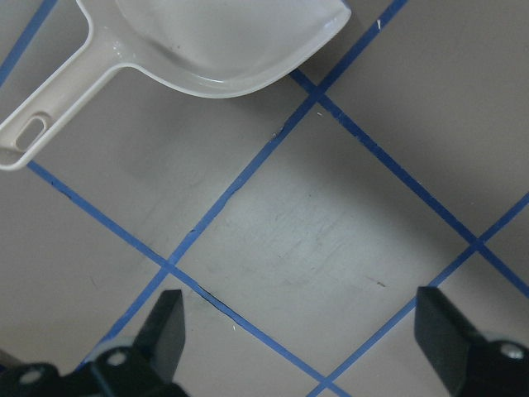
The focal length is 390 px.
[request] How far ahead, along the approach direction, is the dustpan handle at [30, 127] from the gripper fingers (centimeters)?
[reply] 18.0 centimeters
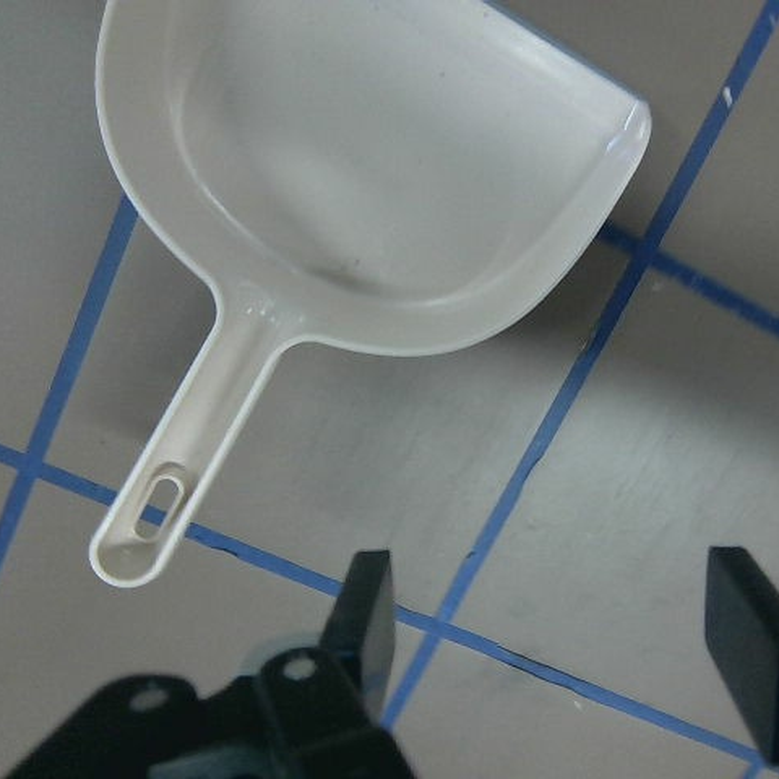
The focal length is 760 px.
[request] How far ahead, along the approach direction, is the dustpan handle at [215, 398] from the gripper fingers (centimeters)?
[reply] 16.0 centimeters
